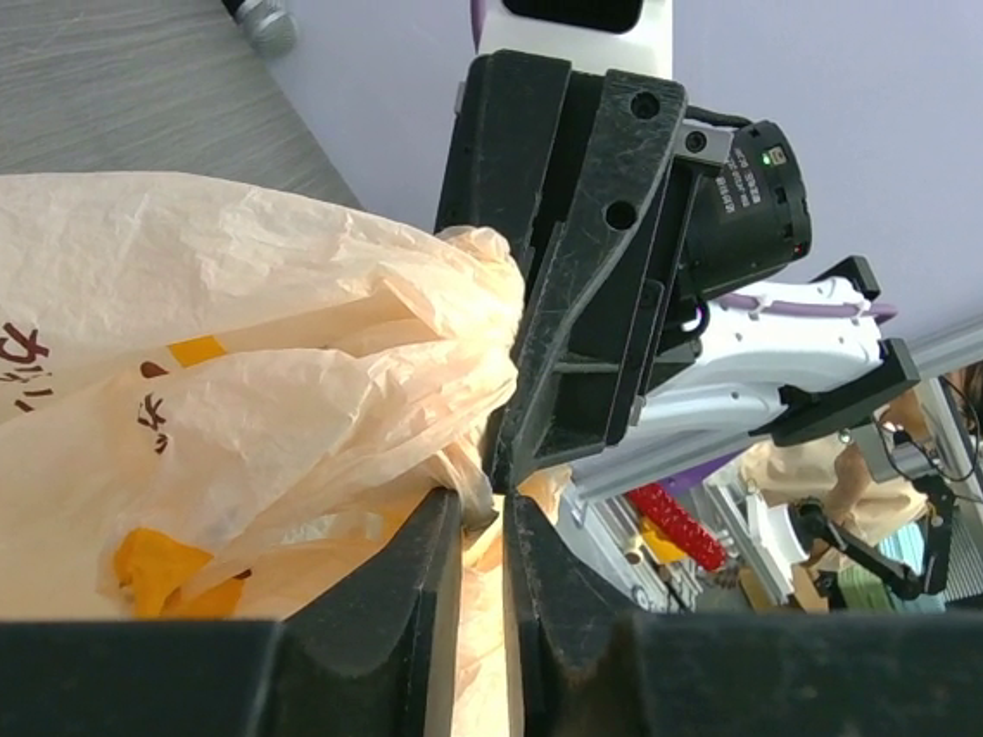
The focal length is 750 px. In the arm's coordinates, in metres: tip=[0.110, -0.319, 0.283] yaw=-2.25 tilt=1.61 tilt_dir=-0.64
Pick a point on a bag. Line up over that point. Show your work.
Bag: pixel (132, 384)
Going straight down, the gripper lands at: (474, 508)
Error right in the picture ≈ -0.057 m
Error up in the picture ≈ 0.016 m
Picture right, in the arm's axes = (cos(yaw), sin(yaw)) = (cos(-2.25), sin(-2.25)) = (-0.628, -0.778)
Picture up, in the arm's axes = (-sin(yaw), cos(yaw)) = (0.778, -0.628)
Move = error right · picture right + error up · picture up = -0.057 · (-0.628, -0.778) + 0.016 · (0.778, -0.628) = (0.048, 0.034) m
Target = tip + move = (0.110, -0.319) + (0.048, 0.034) = (0.158, -0.285) m
Length of the move = √(0.048² + 0.034²) = 0.059 m
Lined up before moving (within 0.02 m)? 0.059 ≥ 0.02, so no
